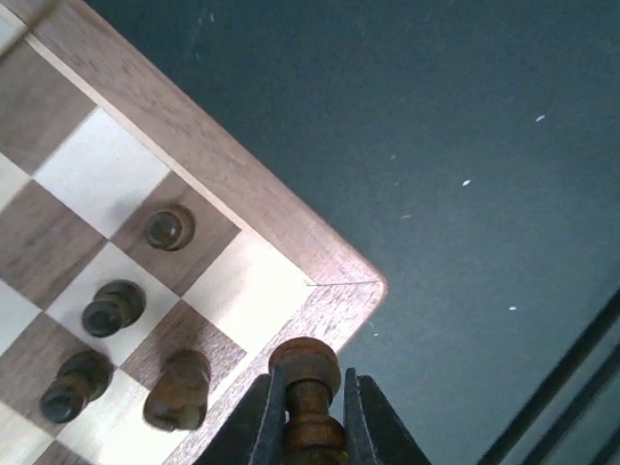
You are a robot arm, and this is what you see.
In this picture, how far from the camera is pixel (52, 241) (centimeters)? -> About 14.1 centimeters
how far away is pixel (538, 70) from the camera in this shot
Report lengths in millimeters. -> About 198 millimeters
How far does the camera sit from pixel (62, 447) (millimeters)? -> About 145 millimeters
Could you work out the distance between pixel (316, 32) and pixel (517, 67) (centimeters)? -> About 9.1 centimeters
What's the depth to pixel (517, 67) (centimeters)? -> About 19.6 centimeters
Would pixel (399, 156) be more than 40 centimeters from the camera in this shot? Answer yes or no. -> No
